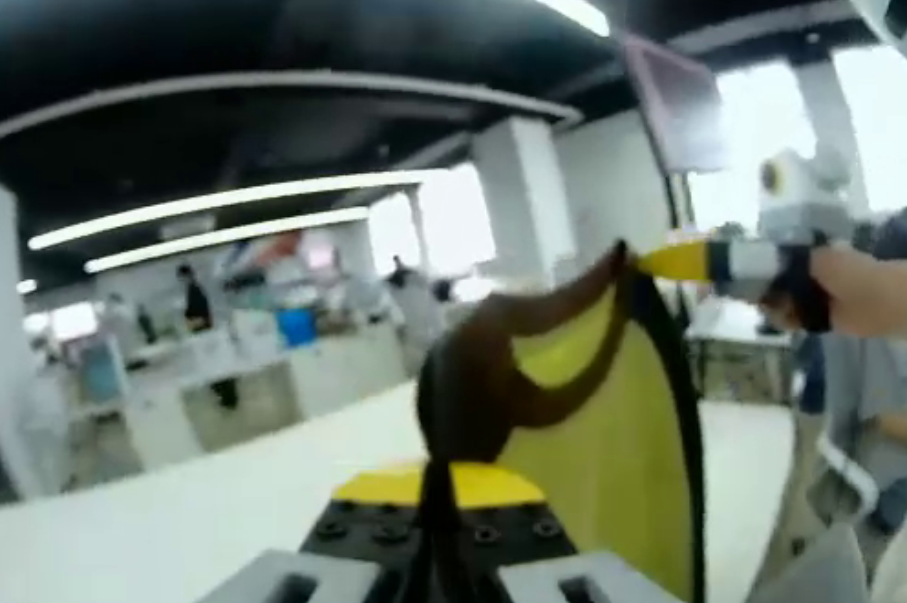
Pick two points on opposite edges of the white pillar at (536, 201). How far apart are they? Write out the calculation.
Real size ~ 97.4 cm
Edge pixels: (488, 207), (565, 198)
Apparent size = sqrt((565 - 488)**2 + (207 - 198)**2) = 78 px
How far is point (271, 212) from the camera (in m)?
5.70
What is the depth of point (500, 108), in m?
4.11
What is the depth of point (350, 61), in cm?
271.1
